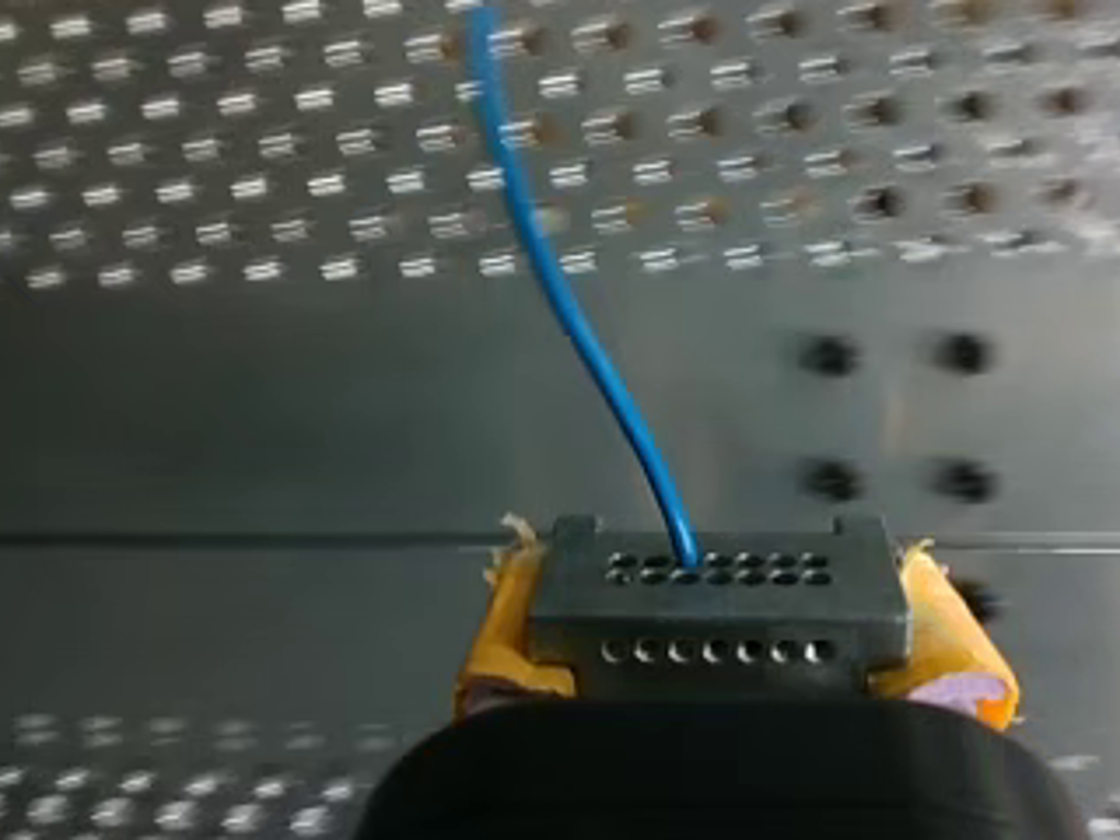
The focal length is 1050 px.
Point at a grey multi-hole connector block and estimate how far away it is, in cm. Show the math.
Location: (775, 621)
Opposite edges: (533, 609), (908, 609)
Size in the image = 908 - 533 = 375 px
Actual size ≈ 4.1 cm
Depth = focal length × actual size / size in the image = 1050 × 4.1 / 375 = 11.5 cm
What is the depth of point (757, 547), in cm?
12.5
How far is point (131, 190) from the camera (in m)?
0.26
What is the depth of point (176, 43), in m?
0.25
